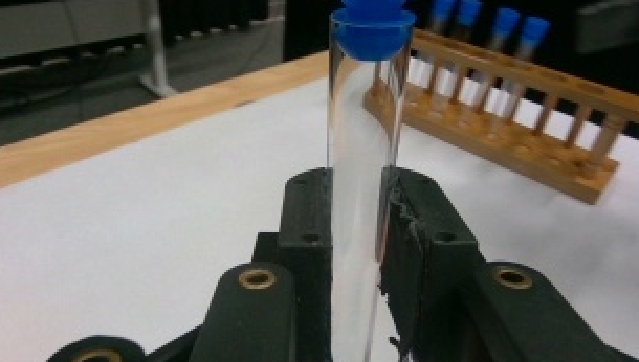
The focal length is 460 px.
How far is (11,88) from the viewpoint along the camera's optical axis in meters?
1.776

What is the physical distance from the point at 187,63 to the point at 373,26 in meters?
2.266

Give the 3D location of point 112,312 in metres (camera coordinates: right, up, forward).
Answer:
(-0.117, -0.075, 0.253)

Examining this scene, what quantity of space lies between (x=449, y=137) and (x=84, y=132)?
14.11 inches

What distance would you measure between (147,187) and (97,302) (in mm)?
113

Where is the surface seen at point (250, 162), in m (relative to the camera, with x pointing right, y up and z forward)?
(-0.059, 0.016, 0.391)

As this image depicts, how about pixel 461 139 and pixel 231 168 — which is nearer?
pixel 231 168

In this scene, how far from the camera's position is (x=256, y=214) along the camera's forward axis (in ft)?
1.104

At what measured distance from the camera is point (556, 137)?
47.9cm

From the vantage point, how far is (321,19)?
4.803 feet

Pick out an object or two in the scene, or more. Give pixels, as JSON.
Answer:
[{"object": "wooden rack", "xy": [518, 116]}, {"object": "clear test tube", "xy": [363, 201]}]

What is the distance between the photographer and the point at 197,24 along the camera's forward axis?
2392 millimetres

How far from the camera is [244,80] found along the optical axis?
0.581m

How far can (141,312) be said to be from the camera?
255 millimetres

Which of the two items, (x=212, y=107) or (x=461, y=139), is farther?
(x=212, y=107)

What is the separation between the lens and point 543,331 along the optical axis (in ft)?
0.195

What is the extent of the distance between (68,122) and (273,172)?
152.2 cm

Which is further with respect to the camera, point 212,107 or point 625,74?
point 625,74
